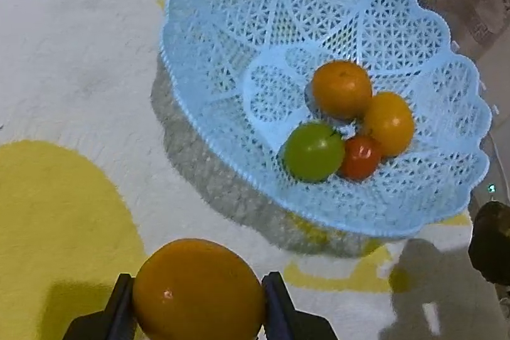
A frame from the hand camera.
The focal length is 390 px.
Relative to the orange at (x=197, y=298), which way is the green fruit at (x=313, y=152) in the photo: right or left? Right.
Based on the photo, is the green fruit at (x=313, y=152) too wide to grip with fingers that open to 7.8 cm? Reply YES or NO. NO.
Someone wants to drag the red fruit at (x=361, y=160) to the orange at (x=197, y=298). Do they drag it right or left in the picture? Left.
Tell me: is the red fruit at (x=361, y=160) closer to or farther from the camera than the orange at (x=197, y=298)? Farther.
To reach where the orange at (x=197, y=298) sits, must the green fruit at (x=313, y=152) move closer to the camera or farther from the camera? Closer.
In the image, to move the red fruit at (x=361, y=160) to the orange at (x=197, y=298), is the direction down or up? Down.
